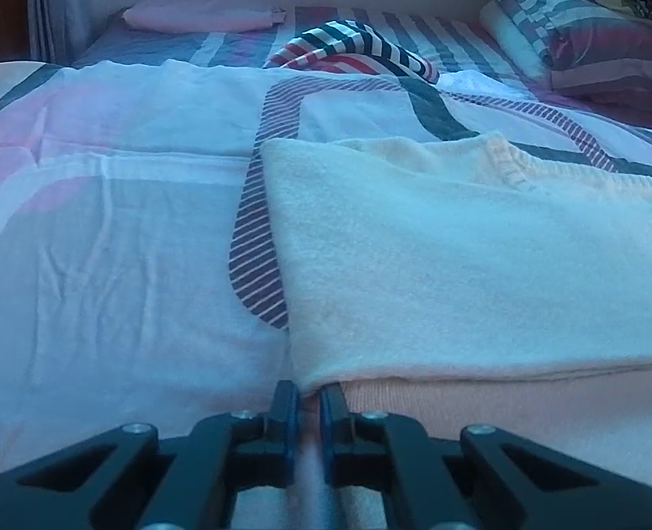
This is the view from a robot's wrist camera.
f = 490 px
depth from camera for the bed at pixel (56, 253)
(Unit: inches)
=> roughly 7.8 in
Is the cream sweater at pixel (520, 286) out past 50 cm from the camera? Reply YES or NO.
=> NO
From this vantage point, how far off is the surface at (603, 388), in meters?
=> roughly 0.165 m
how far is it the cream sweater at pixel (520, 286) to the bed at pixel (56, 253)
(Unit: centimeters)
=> roughly 20.4 cm
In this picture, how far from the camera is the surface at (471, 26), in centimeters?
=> roughly 159.0 cm
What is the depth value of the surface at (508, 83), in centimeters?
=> roughly 117.0 cm
